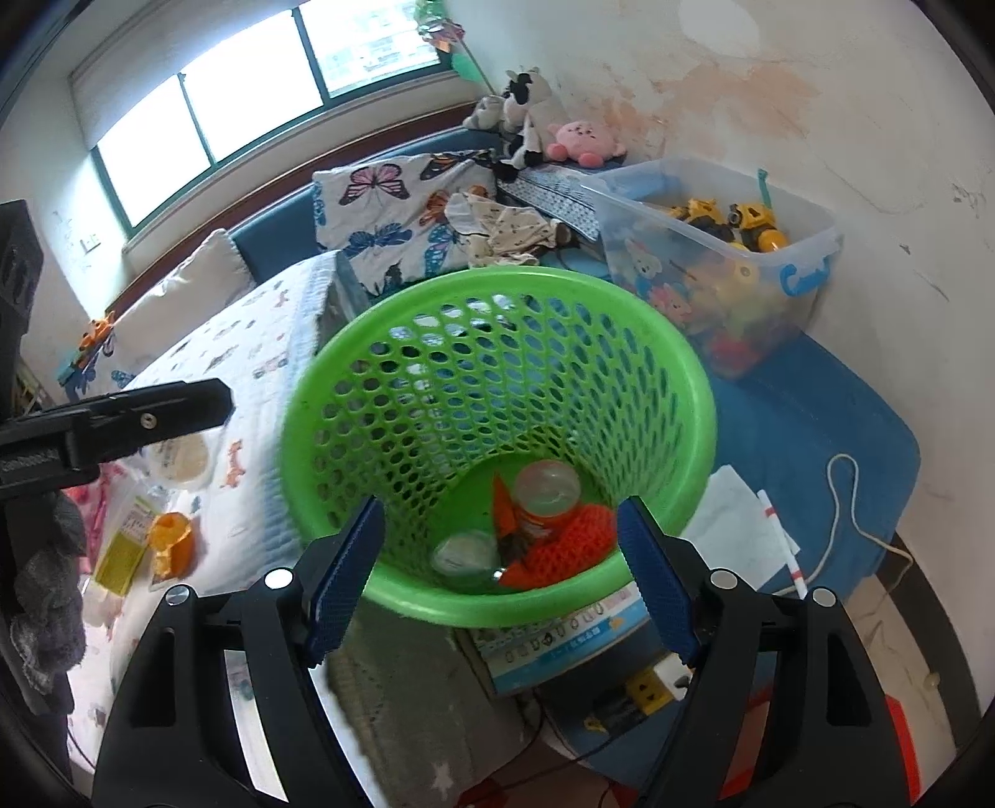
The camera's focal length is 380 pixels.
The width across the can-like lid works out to 5.9 cm.
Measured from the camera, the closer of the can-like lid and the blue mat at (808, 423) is the can-like lid.
